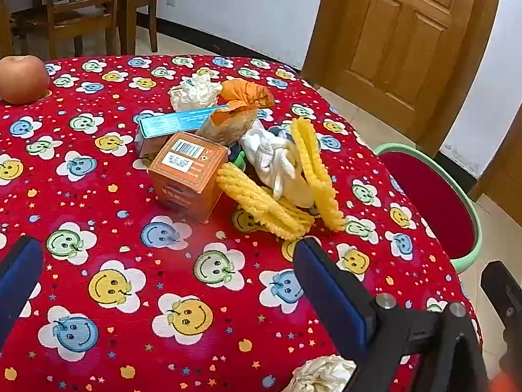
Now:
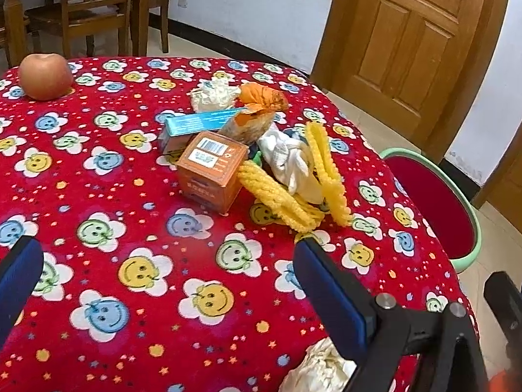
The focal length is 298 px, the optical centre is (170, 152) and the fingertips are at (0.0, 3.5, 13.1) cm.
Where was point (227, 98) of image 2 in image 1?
[207, 95]
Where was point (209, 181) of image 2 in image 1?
[184, 187]
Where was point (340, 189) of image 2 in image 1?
[329, 192]
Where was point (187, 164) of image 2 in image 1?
[160, 168]
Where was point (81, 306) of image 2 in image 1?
[48, 323]
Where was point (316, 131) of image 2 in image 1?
[303, 128]
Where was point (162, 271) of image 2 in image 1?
[135, 286]
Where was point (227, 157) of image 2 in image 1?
[203, 160]
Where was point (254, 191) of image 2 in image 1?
[235, 196]
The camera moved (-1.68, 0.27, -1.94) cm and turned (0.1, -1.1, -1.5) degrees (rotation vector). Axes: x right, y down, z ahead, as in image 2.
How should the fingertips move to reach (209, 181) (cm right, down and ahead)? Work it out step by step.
Same point in image 1: (184, 187)
Lens distortion: small
Without the rotation = (184, 187) rotated by (-0.1, 1.1, 1.5) degrees = (189, 188)
Disparity in x = 189 - 209 = -20 px
Pixels from centre = 189 - 170 = 19 px
Depth = (focal length * move right - pixels from centre * move ahead) / disparity = (298 * (-1.68) - 19 * (-1.94)) / (-20) = (-500.64 - (-36.86)) / (-20) = -463.78 / (-20) = 23.2 cm
Right of the camera = (x - centre x) * depth / focal length = (209 - 170) * 23.2 / 298 = 3.0 cm
Down from the camera = (y - centre y) * depth / focal length = (181 - 152) * 23.2 / 298 = 2.3 cm
Offset = (right, down, depth) - fingertips = (3.0, 2.3, 23.2) - (0.0, 3.5, 13.1) = (3.0, -1.2, 10.1) cm
Between the fingers? no
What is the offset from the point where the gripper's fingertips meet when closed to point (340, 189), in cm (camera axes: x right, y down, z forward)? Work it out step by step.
Same point in image 1: (329, 192)
Lens distortion: too large to triangulate
Depth ~ 20.4 cm
Right of the camera ~ 13.2 cm
Down from the camera ~ 2.9 cm
Offset = (right, down, depth) - fingertips = (13.2, 2.9, 20.4) - (0.0, 3.5, 13.1) = (13.2, -0.6, 7.3) cm
Between the fingers? no
